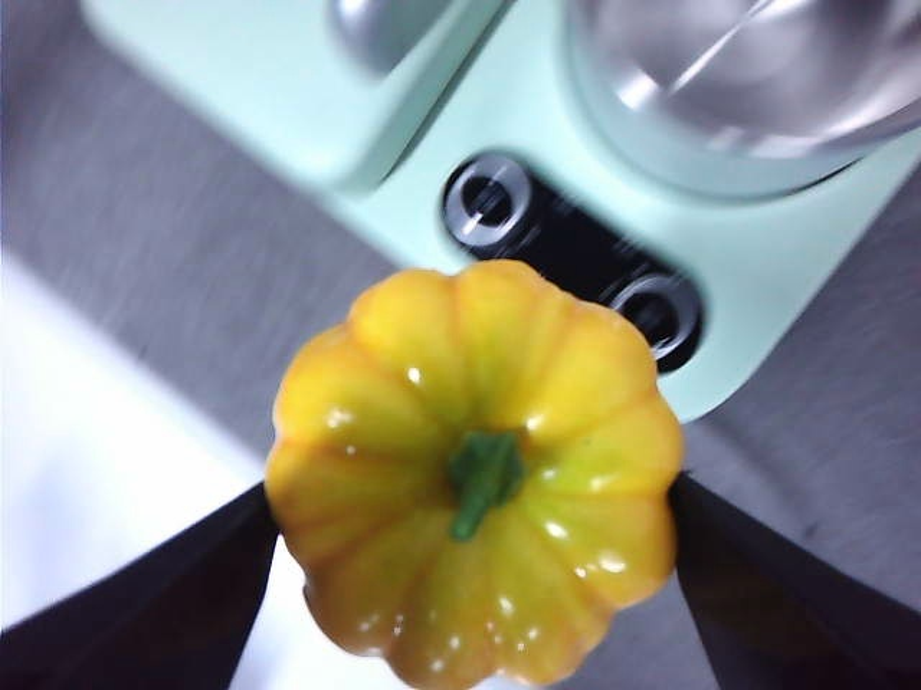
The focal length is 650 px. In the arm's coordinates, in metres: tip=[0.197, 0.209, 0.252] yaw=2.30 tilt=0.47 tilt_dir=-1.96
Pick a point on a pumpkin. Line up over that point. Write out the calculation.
Pumpkin: at (474, 467)
Where the gripper would land: (477, 498)
Offset right in the picture ≈ 0.004 m
Offset up in the picture ≈ 0.009 m
Picture right, in the arm's axes = (cos(yaw), sin(yaw)) = (cos(2.30), sin(2.30)) = (-0.666, 0.746)
Picture up, in the arm's axes = (-sin(yaw), cos(yaw)) = (-0.746, -0.666)
Move = offset right · picture right + offset up · picture up = 0.004 · (-0.666, 0.746) + 0.009 · (-0.746, -0.666) = (-0.009, -0.003) m
New position = tip + move = (0.197, 0.209) + (-0.009, -0.003) = (0.188, 0.206) m
Length of the move = √((-0.009)² + (-0.003)²) = 0.009 m
Lined up to begin with (within 0.02 m)? 0.009 < 0.02, so yes
